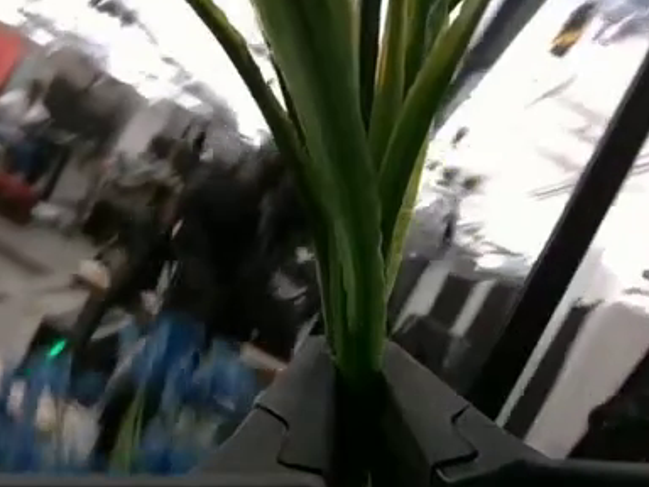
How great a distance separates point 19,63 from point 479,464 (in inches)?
213.99

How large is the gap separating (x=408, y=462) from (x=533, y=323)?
0.58 meters

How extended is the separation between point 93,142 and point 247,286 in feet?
16.19

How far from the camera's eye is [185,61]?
482.5cm

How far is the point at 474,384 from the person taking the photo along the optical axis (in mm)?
613

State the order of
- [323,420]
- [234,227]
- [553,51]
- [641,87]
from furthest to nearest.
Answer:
1. [553,51]
2. [641,87]
3. [234,227]
4. [323,420]

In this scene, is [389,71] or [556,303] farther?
[556,303]

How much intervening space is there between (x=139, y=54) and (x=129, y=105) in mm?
441

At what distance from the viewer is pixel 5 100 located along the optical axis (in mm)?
4553

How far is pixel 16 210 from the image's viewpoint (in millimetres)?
4776

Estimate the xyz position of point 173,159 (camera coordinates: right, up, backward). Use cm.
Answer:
(-137.5, 75.2, -493.6)

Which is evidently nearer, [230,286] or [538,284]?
[230,286]

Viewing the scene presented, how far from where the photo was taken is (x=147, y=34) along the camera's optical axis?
4742 mm

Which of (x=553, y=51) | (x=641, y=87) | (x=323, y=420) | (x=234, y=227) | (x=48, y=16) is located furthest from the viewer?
(x=48, y=16)

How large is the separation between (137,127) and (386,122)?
514.7 centimetres

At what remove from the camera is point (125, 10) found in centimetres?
467.3

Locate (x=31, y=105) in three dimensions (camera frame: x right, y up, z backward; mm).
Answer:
(-2530, 1185, -4633)

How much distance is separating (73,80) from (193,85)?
102.6 centimetres

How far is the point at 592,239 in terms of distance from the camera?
1.954 ft

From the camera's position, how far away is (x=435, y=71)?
0.308 feet

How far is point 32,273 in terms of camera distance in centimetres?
403.9

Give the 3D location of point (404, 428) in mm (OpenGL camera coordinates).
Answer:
(10, -24, -69)

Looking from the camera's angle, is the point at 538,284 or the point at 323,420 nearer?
the point at 323,420
